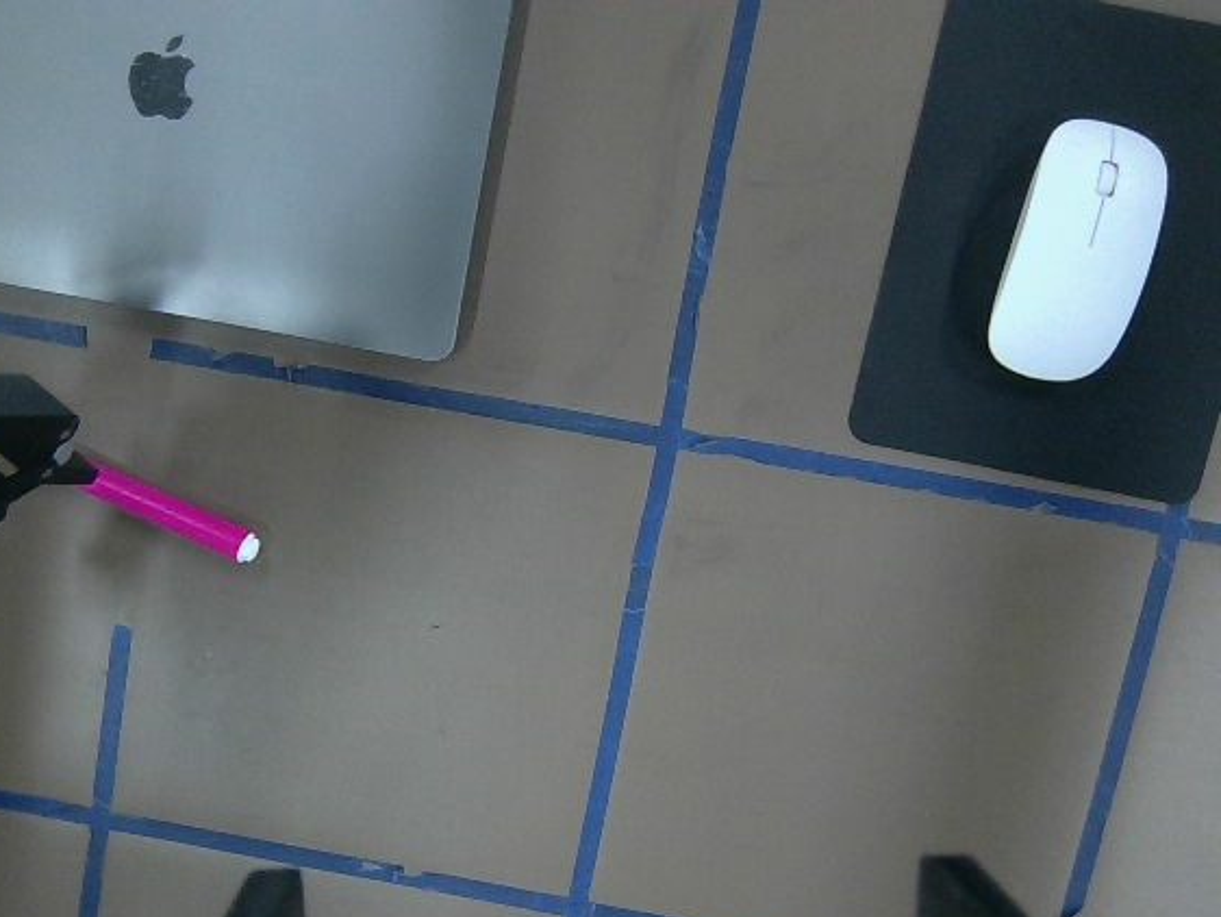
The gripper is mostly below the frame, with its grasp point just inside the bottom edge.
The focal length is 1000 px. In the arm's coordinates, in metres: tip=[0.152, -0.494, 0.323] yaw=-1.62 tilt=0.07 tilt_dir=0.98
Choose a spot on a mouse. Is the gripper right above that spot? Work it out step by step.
Mouse: pixel (1087, 229)
Where the gripper would land: (596, 601)
Gap right in the picture ≈ 0.213 m
Gap up in the picture ≈ 0.164 m
Picture right, in the arm's axes = (cos(yaw), sin(yaw)) = (cos(-1.62), sin(-1.62)) = (-0.049, -0.999)
Picture up, in the arm's axes = (-sin(yaw), cos(yaw)) = (0.999, -0.049)
Move = gap right * picture right + gap up * picture up = 0.213 * (-0.049, -0.999) + 0.164 * (0.999, -0.049) = (0.153, -0.221) m
Target = tip + move = (0.152, -0.494) + (0.153, -0.221) = (0.305, -0.715) m
Length of the move = sqrt(0.153^2 + (-0.221)^2) = 0.269 m
Lined up (within 0.02 m)? 0.269 >= 0.02, so no
